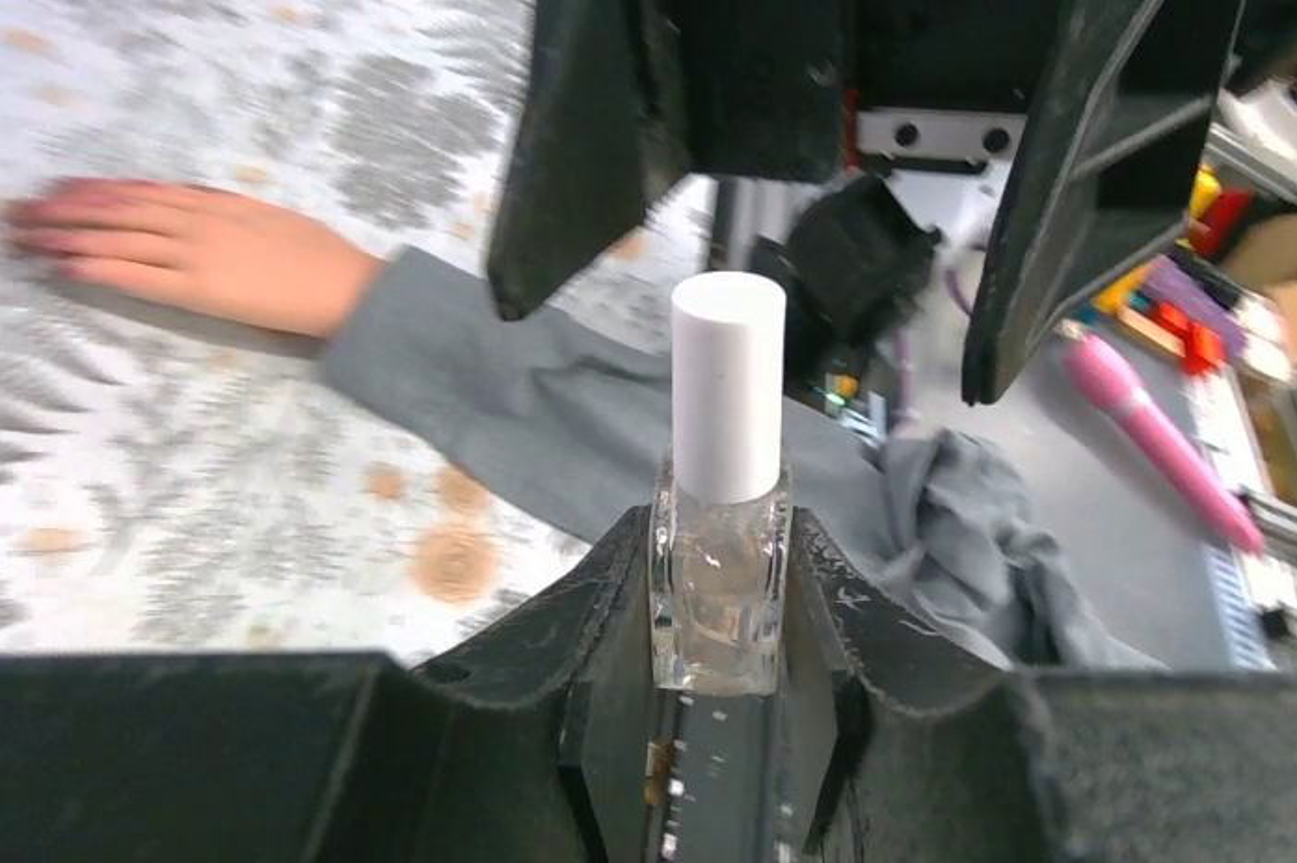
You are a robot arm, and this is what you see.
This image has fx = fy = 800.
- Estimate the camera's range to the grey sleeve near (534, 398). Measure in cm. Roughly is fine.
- Somewhere near 43 centimeters.
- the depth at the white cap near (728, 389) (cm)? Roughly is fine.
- It's 10 centimeters away.
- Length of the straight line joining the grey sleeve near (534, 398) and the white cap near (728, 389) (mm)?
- Just about 341 millimeters.
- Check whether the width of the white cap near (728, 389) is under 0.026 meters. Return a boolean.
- true
